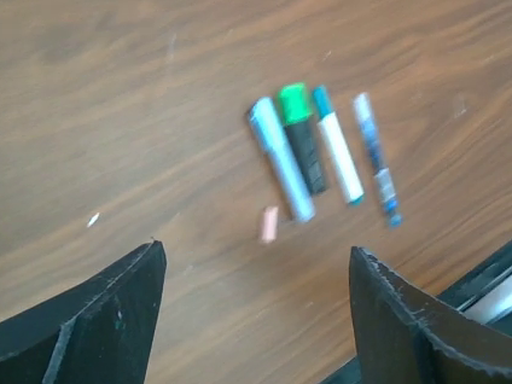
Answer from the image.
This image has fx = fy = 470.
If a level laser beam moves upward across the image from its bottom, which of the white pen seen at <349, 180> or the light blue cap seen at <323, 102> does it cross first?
The white pen.
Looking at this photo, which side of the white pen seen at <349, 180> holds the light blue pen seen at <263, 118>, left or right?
Left.
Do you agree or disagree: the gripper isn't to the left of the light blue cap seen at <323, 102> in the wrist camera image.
Disagree.
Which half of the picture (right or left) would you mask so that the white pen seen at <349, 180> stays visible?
Left.
